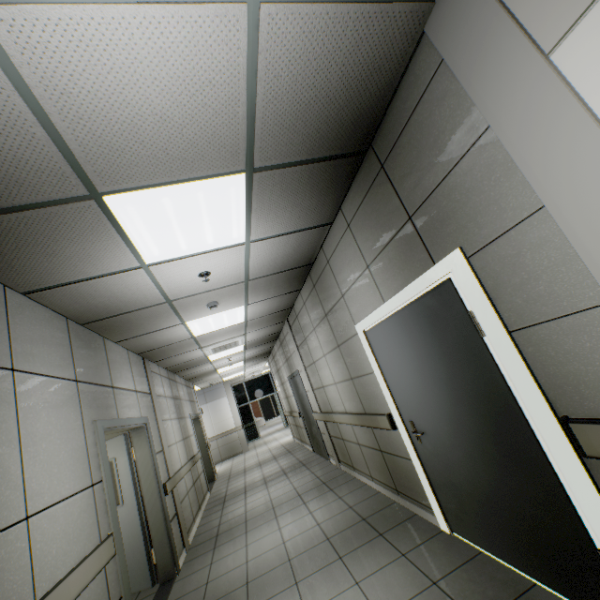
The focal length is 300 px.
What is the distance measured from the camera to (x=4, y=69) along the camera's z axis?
1.20m

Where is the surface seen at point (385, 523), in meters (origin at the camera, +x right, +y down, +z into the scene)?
(0.99, 2.58, 3.46)

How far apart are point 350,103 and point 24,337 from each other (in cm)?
306

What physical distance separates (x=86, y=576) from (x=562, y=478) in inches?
130

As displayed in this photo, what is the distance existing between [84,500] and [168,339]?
9.23 ft

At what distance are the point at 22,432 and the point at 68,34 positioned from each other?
244 cm

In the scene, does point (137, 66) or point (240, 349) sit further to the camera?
point (240, 349)

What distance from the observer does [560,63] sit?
1.17 meters

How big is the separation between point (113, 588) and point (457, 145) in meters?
4.36

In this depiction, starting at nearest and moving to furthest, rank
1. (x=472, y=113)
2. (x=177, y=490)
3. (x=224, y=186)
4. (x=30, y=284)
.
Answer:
(x=472, y=113) < (x=224, y=186) < (x=30, y=284) < (x=177, y=490)

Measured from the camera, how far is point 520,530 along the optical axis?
2025 mm

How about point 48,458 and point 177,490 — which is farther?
point 177,490

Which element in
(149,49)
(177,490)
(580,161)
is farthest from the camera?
(177,490)

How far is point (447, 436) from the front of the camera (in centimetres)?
249

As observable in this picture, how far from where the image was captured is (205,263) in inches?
126

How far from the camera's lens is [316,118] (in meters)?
1.95

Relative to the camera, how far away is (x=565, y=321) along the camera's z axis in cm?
142

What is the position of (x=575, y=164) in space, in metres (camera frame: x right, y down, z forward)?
(1.10, -0.54, 1.19)

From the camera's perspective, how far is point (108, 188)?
1.88m

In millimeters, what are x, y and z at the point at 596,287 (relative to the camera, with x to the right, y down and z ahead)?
(1255, -54, 1269)

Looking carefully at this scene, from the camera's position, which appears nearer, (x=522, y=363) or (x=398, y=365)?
(x=522, y=363)

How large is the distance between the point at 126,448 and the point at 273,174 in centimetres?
456

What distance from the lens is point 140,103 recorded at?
148 cm
